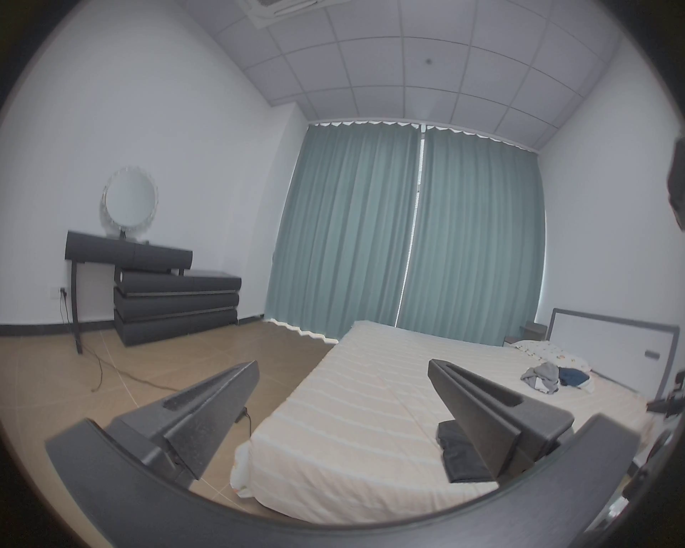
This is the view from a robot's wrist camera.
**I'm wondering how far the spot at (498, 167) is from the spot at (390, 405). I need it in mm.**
2705 millimetres

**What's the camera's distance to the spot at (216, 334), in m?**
1.577 metres

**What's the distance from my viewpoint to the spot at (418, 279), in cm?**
187.6 centimetres

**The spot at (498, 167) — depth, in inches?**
63.7 inches

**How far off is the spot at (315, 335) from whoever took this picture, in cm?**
218.8 centimetres

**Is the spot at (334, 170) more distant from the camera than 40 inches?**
yep

